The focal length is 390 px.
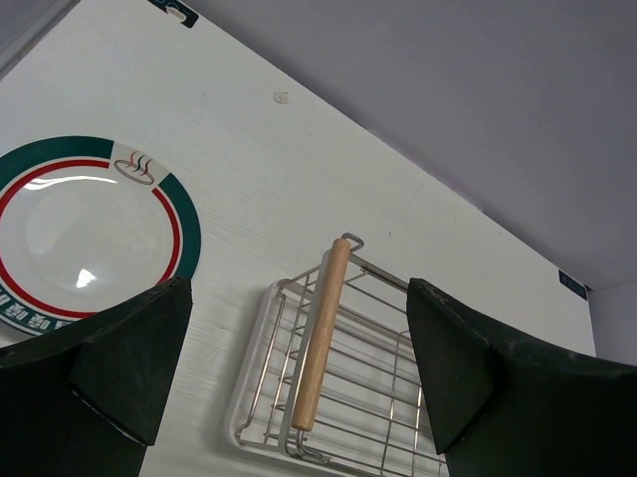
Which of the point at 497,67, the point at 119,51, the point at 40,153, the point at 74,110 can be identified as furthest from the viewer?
the point at 497,67

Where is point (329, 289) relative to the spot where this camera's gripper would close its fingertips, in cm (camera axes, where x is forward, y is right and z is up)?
(14.3, 1.9, -1.9)

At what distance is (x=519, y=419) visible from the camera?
0.221 ft

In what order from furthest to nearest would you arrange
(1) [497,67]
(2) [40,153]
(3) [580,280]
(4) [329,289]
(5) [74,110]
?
(3) [580,280] > (1) [497,67] > (5) [74,110] > (2) [40,153] > (4) [329,289]

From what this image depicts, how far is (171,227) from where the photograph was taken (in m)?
0.41

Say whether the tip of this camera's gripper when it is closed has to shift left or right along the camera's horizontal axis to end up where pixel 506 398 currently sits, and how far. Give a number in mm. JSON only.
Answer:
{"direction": "right", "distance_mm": 42}

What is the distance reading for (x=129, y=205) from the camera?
39.9cm

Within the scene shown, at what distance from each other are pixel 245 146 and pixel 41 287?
0.945 feet

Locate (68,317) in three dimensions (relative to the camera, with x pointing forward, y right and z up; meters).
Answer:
(0.332, -0.208, -0.065)

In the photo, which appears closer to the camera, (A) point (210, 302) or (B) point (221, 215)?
(A) point (210, 302)

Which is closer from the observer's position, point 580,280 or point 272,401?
point 272,401

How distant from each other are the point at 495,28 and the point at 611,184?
0.37 metres

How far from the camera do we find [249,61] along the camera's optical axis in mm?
574

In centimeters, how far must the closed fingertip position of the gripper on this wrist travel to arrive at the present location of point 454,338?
6.7

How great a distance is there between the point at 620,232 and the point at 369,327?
1.933 ft

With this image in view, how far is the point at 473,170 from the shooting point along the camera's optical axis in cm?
70.5

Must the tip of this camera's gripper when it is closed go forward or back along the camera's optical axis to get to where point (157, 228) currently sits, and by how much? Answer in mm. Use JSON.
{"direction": "forward", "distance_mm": 255}

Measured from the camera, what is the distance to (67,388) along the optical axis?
7.6cm

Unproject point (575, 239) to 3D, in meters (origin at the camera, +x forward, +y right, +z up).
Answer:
(0.800, 0.547, 0.005)

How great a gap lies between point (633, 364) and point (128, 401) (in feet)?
3.35

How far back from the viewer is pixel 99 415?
0.09 metres

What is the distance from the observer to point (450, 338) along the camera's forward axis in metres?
0.10

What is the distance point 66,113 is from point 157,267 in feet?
0.64

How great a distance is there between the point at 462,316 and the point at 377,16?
526 mm

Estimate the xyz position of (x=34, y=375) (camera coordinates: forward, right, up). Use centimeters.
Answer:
(6.7, -4.8, -2.3)

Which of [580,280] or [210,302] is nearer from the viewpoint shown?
[210,302]

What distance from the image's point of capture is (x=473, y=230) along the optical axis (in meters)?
0.73
